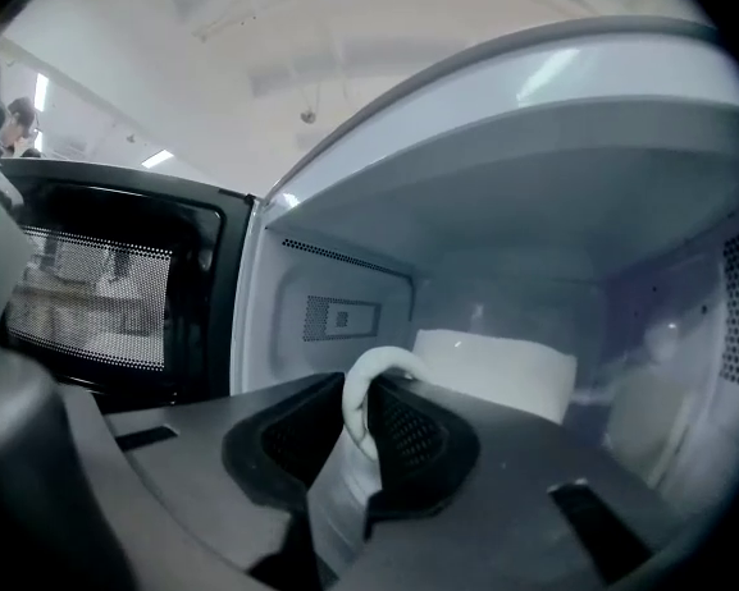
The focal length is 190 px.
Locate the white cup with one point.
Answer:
[496,370]

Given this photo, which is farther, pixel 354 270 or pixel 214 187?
pixel 354 270

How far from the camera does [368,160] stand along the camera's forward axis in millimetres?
64

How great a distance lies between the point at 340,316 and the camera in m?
0.24

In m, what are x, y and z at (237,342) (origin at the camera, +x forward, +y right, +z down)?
(0.145, -0.114, 0.042)

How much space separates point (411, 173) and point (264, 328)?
0.17 m

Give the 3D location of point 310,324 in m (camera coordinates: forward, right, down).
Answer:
(0.207, -0.065, 0.032)

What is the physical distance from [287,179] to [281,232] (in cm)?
5.2

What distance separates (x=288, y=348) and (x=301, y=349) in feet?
0.06

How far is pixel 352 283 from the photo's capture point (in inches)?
9.78

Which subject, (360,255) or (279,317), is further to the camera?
(360,255)

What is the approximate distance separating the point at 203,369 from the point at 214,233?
0.397 feet

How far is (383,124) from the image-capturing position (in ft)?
0.19

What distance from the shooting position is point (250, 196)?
143 mm

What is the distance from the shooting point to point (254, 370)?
0.15m

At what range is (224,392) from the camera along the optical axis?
14.3cm

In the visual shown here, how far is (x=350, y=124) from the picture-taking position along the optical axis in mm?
70

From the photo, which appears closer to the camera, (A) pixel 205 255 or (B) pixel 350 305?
(A) pixel 205 255
